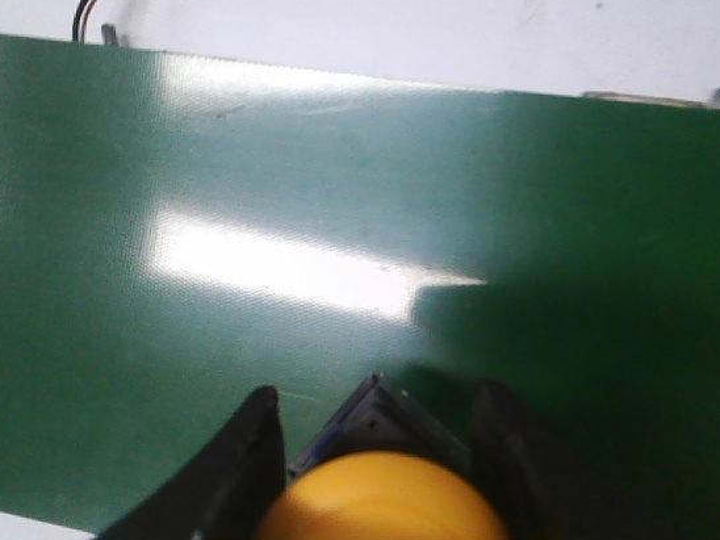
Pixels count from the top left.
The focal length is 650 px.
Operator: Which one is more distant from the lens: the spot at pixel (221, 91) or the spot at pixel (405, 26)?
Robot: the spot at pixel (405, 26)
Operator: which one closer to camera, the spot at pixel (427, 17) or the spot at pixel (631, 436)?
Robot: the spot at pixel (631, 436)
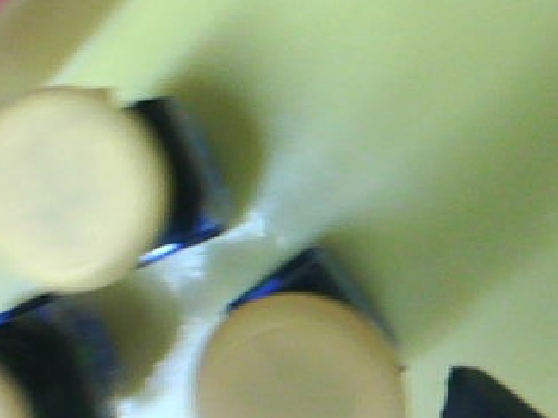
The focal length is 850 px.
Operator: Which one is more distant from the lens: the spot at pixel (107, 138) or the spot at pixel (204, 310)?
Robot: the spot at pixel (204, 310)
